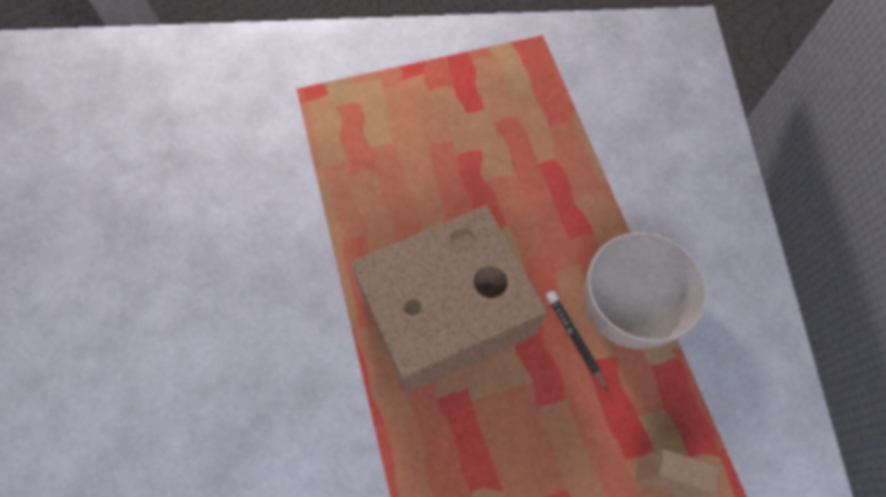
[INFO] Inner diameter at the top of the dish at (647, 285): 0.10 m
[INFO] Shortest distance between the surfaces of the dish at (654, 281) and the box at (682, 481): 0.10 m
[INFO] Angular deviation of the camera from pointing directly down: 26°
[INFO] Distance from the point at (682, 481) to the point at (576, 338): 0.16 m
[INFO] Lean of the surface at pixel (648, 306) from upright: 90°
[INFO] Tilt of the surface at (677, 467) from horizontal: 1°
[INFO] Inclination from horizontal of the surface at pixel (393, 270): 0°
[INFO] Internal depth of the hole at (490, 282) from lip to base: 0.04 m
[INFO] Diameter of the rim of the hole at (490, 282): 0.03 m
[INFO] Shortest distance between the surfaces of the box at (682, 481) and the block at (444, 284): 0.15 m
